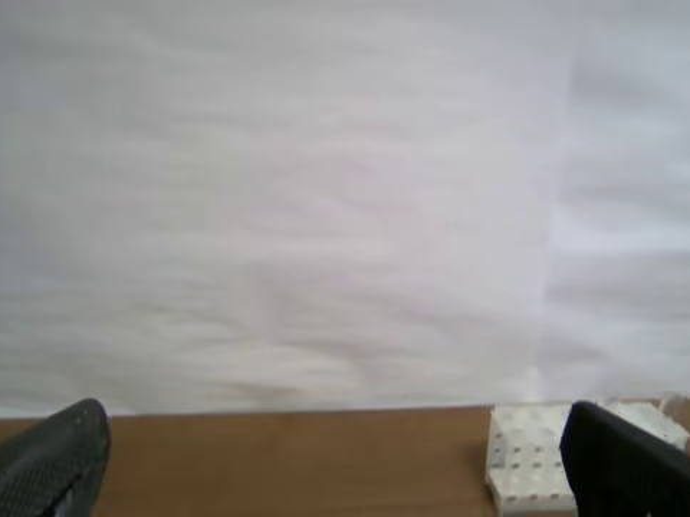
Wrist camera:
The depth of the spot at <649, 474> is 0.072 metres.
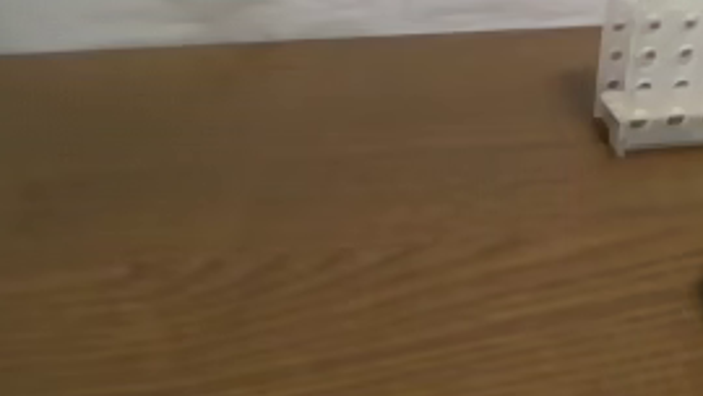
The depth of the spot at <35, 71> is 0.605 metres.
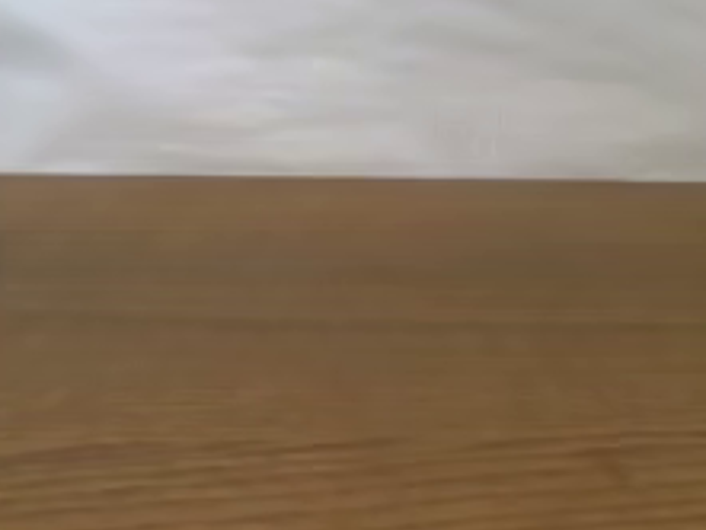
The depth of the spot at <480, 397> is 0.439 metres.
